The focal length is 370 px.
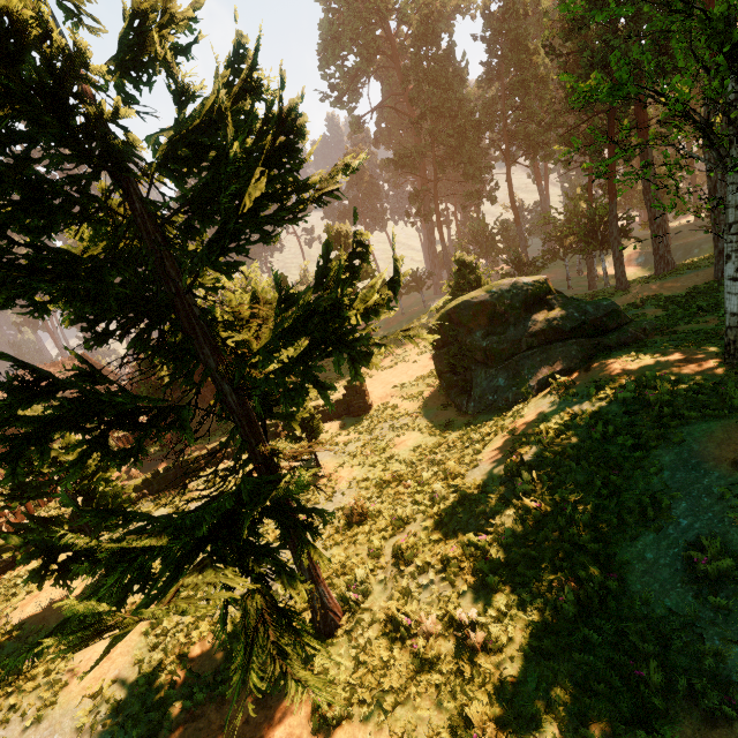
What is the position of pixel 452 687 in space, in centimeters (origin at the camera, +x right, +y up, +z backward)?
(145, -555, -642)

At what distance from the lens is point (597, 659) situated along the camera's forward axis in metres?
5.80

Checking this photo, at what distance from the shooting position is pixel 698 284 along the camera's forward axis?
20.8 m

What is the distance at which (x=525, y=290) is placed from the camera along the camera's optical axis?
14578 millimetres

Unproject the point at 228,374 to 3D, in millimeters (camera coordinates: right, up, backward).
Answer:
(-2474, -92, -6516)

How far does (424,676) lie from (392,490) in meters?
6.01

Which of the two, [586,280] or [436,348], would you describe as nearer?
[436,348]

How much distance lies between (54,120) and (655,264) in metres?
33.5

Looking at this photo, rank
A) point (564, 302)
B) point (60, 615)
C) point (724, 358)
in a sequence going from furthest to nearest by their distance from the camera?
1. point (564, 302)
2. point (60, 615)
3. point (724, 358)

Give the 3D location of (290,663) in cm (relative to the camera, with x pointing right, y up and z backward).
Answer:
(-72, -268, -336)

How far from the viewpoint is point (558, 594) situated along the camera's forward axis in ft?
22.6

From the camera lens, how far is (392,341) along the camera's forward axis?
34.2 m

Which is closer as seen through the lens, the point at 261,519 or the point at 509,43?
the point at 261,519

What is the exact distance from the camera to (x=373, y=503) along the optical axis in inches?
466

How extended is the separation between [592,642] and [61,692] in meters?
11.5

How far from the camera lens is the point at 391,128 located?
58.3m

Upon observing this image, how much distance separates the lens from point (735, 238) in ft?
29.9

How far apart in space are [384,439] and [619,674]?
1154 centimetres

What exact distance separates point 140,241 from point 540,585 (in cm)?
952

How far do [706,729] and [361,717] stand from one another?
5.05m

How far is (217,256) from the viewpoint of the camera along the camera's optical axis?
5730 millimetres

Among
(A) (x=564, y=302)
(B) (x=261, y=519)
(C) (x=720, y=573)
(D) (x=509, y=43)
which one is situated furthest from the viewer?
(D) (x=509, y=43)

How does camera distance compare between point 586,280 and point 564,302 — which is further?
point 586,280
